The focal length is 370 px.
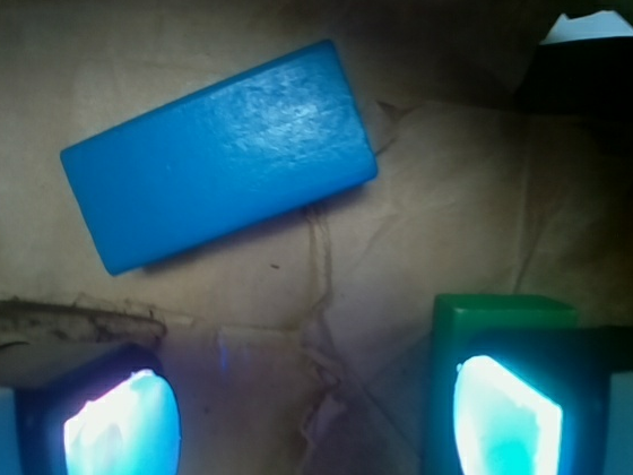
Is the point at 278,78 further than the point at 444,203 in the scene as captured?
No

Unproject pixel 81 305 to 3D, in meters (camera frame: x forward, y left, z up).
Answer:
(0.088, 0.058, -0.017)

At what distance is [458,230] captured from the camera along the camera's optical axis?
98 millimetres

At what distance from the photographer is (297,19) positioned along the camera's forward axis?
8.7 cm

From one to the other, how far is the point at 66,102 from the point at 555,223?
0.410ft

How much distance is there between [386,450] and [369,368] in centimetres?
2.4

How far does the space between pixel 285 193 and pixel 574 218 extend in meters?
0.072

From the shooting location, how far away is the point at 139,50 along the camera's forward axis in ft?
0.279

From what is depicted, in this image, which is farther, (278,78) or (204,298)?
(204,298)

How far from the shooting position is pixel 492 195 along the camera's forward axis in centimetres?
9.8

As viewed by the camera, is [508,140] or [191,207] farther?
[508,140]

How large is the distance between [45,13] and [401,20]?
0.086m

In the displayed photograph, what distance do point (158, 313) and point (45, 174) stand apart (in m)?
0.044

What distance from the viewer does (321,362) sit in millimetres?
97

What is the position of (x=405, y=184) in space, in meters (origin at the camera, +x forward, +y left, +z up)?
(0.097, -0.023, 0.013)

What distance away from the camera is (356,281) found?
3.83 inches

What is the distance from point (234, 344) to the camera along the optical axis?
0.310ft

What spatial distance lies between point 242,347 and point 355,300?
0.032 m

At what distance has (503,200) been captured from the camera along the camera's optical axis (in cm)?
9.8

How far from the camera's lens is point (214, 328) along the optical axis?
9.4 centimetres

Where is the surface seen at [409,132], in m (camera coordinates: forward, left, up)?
(0.095, -0.024, 0.026)
